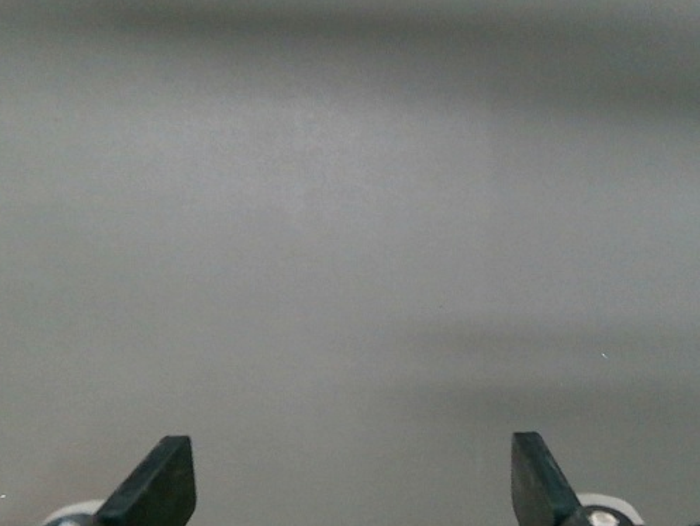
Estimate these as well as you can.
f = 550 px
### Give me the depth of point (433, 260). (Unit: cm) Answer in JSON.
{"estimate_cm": 60.0}

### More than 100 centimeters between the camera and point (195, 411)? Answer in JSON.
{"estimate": false}

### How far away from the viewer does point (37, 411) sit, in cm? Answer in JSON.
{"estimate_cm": 66.1}

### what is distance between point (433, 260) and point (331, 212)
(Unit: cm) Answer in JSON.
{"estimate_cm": 12.4}

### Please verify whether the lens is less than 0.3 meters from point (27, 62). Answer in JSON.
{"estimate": false}

